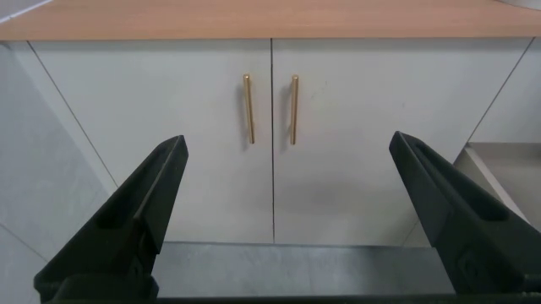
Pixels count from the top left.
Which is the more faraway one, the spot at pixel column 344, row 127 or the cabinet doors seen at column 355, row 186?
The cabinet doors seen at column 355, row 186 is the more distant one.
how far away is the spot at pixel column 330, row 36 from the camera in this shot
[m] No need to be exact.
I'd estimate 0.40 meters.
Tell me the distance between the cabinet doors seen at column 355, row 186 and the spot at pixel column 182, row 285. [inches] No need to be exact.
My estimate is 25 inches.
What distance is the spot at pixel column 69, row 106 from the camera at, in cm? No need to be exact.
52 centimeters, roughly.
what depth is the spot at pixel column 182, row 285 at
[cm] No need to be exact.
Roughly 87 centimeters from the viewpoint.
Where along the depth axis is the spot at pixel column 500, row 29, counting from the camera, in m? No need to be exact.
About 0.40 meters from the camera.
